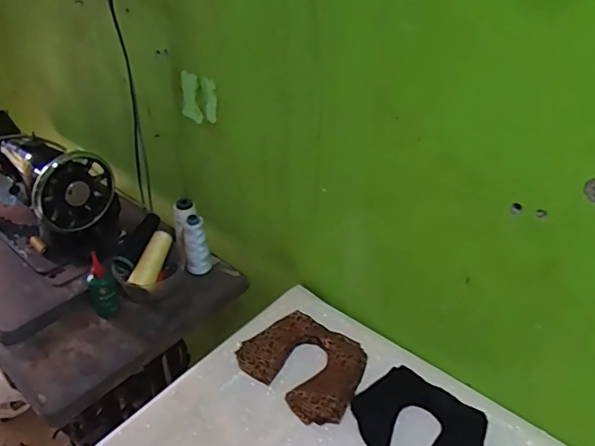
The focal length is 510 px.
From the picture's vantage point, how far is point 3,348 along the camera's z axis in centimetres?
75.6

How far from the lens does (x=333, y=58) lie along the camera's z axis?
628 mm

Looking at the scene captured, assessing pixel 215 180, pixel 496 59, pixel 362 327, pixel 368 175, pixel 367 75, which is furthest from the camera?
pixel 215 180

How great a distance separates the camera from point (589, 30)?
0.447 meters

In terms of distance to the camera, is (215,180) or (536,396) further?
(215,180)

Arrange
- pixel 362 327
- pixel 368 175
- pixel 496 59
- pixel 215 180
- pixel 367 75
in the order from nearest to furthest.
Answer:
pixel 496 59 → pixel 367 75 → pixel 368 175 → pixel 362 327 → pixel 215 180

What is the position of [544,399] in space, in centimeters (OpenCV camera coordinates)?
(30.2, 21.7, 65.6)

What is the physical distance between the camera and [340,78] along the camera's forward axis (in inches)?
25.00

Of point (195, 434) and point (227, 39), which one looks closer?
point (195, 434)

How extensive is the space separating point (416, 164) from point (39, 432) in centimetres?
133.5

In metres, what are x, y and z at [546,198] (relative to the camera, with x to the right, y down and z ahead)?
(0.250, -0.025, 0.537)

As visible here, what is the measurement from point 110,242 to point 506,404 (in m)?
0.702

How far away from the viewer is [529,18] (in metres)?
0.471

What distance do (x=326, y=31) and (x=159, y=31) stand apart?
347 mm

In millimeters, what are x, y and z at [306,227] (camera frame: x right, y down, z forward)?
(12, 8, 796)

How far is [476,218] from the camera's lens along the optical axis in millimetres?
604

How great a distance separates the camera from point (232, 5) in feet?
2.309

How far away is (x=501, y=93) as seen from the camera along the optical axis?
0.519 m

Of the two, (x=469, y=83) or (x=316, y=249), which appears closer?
(x=469, y=83)

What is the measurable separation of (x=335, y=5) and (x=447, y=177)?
238 millimetres

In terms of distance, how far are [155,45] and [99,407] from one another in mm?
777

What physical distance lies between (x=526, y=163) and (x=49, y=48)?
1.194 m

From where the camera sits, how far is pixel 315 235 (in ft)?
2.594
